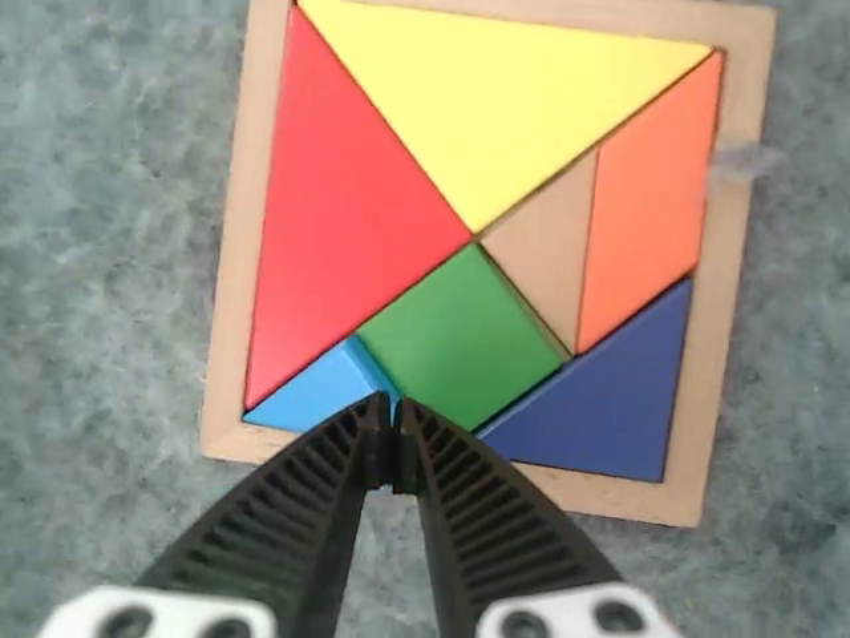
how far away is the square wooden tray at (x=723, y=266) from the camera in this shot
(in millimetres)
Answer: 149
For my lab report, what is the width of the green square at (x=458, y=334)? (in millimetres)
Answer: 39
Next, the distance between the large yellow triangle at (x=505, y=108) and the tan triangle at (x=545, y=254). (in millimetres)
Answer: 38
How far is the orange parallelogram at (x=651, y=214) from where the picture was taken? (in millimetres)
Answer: 149
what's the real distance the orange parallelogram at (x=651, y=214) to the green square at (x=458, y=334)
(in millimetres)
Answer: 56
